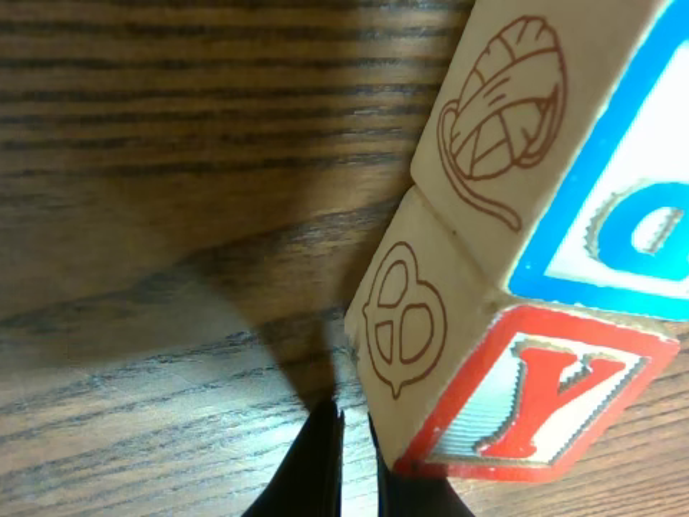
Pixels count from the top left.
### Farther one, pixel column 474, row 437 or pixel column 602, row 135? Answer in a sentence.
Ranking pixel column 474, row 437 and pixel column 602, row 135 by depth, the farther comes out as pixel column 474, row 437.

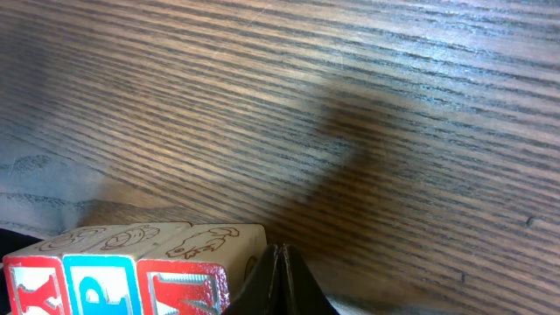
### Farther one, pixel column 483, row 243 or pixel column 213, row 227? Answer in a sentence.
Ranking pixel column 483, row 243 and pixel column 213, row 227 by depth, the farther comes out as pixel column 213, row 227.

